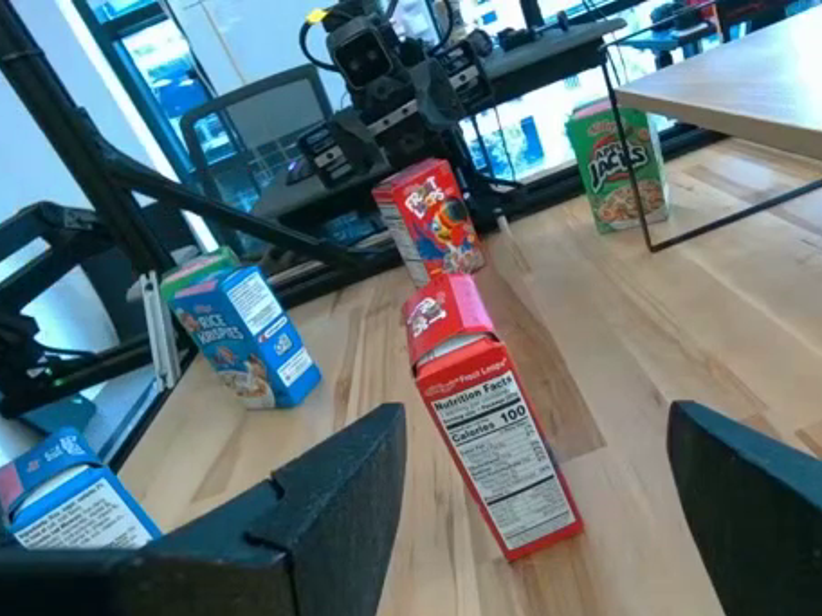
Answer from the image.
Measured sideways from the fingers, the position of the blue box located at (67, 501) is 194 millimeters left.
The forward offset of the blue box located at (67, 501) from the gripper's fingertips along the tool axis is 112 millimeters.
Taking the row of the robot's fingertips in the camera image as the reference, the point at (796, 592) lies below it.
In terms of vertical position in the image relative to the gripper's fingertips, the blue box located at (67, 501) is further down.
